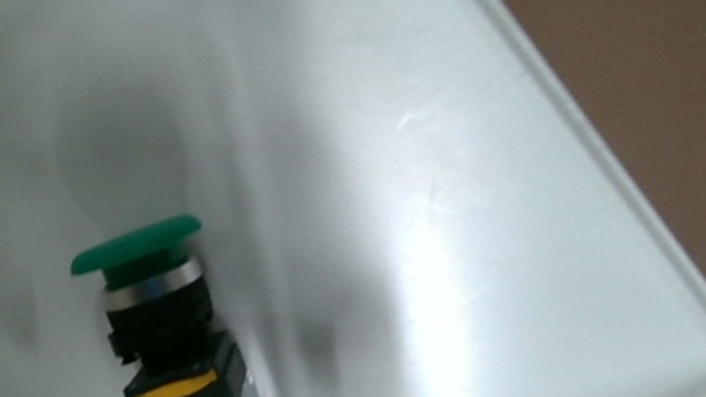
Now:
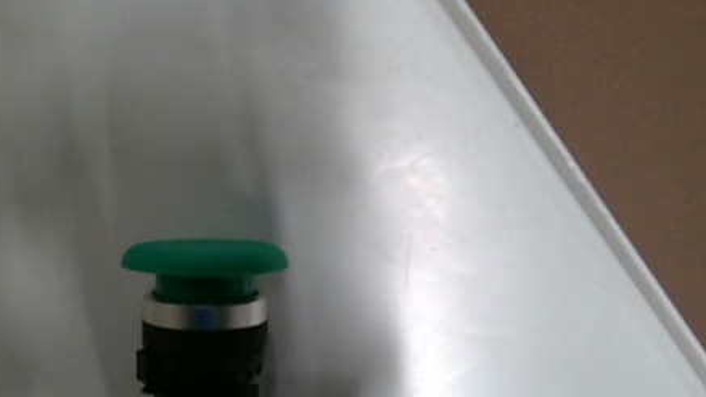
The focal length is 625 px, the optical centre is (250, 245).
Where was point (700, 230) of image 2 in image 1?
[692, 163]
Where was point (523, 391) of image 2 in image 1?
[535, 305]
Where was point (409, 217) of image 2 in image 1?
[432, 160]
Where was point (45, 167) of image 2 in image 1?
[116, 132]
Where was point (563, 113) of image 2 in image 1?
[566, 62]
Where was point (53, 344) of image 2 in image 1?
hidden
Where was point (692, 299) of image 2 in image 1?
[686, 225]
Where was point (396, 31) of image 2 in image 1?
out of view
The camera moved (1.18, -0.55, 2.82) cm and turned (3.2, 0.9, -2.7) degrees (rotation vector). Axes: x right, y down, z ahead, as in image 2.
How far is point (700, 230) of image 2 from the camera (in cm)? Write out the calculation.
In image 1: (692, 163)
Lens distortion: small
With the camera's turn undone = (692, 163) rotated by (-3.2, -0.9, 2.7) degrees = (678, 219)
Parallax in x = 678 - 700 = -22 px
Pixels from centre = 678 - 250 = 428 px
Depth = (focal length · move right - pixels from centre · move ahead) / parallax = (625 · 1.18 - 428 · 2.82) / (-22) = (737.5 - 1206.96) / (-22) = -469.46 / (-22) = 21.3 cm
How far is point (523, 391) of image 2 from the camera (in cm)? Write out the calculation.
In image 1: (535, 305)
Lens distortion: small
With the camera's turn undone = (535, 305) rotated by (-3.2, -0.9, 2.7) degrees = (521, 353)
Parallax in y = 353 - 391 = -38 px
Pixels from centre = 353 - 245 = 108 px
Depth = (focal length · move down - pixels from centre · move ahead) / parallax = (625 · (-0.55) - 108 · 2.82) / (-38) = (-343.75 - 304.56) / (-38) = -648.31 / (-38) = 17.1 cm
